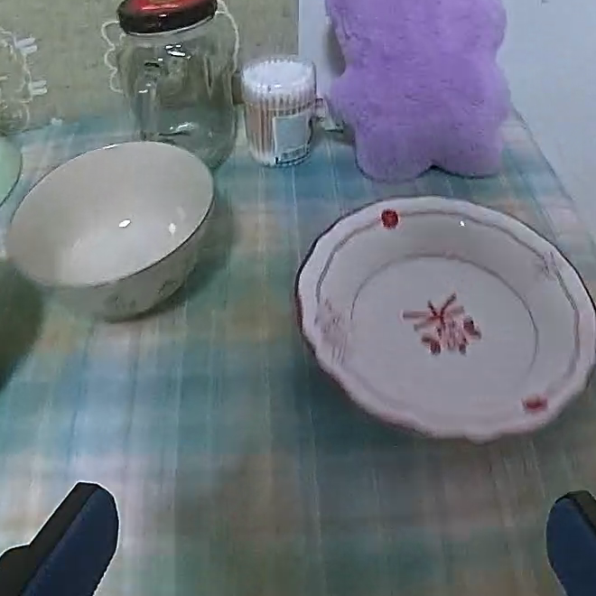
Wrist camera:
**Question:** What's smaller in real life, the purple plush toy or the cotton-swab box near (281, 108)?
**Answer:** cotton-swab box

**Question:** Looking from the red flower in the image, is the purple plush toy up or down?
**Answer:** up

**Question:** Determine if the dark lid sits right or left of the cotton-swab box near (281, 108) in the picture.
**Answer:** left

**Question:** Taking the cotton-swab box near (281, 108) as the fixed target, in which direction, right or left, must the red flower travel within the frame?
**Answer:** left

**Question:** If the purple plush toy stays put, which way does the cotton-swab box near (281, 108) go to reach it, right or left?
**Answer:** right

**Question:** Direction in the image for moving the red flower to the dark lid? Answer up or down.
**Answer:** up

